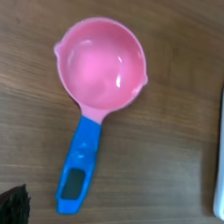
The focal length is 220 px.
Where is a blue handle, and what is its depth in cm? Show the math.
Pixel: (79, 165)
Edge pixels: (66, 213), (92, 121)
Size in pixels = √((92 - 66)² + (213 - 121)²) = 96 px
True size ≈ 7.9 cm
Distance = focal length × true size / size in pixels = 220 × 7.9 / 96 = 18.1 cm
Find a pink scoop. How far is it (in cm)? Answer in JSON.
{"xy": [100, 64], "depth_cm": 20.4}
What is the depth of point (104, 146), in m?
0.209
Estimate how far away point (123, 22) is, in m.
0.230
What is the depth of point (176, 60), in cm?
25.9
